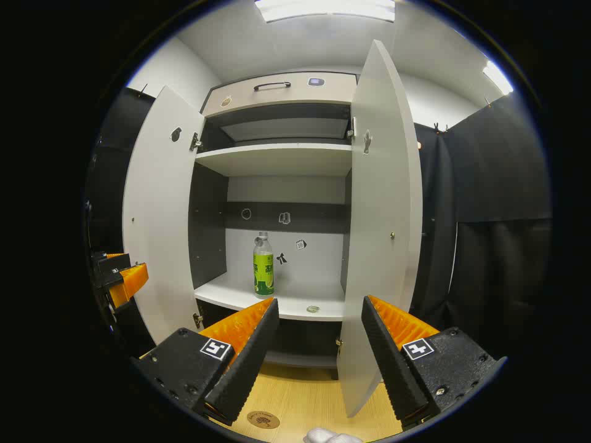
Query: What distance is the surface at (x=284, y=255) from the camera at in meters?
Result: About 0.793 meters
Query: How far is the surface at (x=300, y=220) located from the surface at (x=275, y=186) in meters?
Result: About 0.200 meters
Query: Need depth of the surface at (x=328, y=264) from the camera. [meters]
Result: About 0.761 meters
